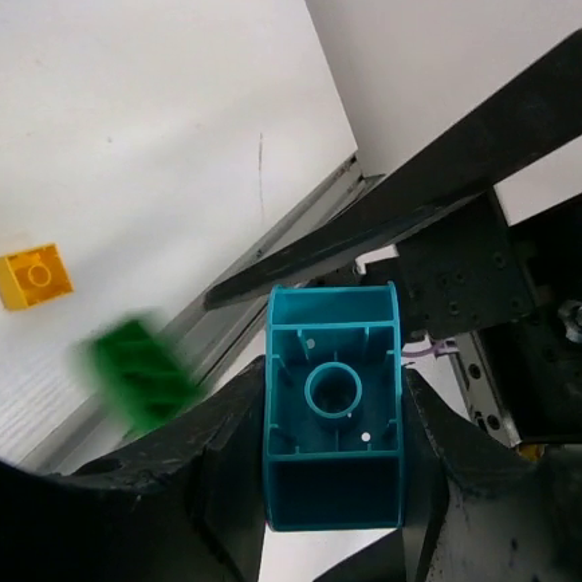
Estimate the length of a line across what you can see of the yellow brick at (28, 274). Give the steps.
Real size ≈ 3.2 cm
Edges: (21, 250), (38, 304)
Size in pixels = sqrt((38 - 21)^2 + (304 - 250)^2) = 57 px
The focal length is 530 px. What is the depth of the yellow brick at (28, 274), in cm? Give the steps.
Depth = focal length * real size / size in pixels = 530 * 3.2 / 57 = 29.8 cm
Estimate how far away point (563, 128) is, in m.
0.128
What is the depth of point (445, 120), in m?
0.719
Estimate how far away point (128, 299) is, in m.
0.382
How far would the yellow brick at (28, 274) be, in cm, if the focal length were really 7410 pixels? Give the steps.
Depth = focal length * real size / size in pixels = 7410 * 3.2 / 57 = 416.0 cm
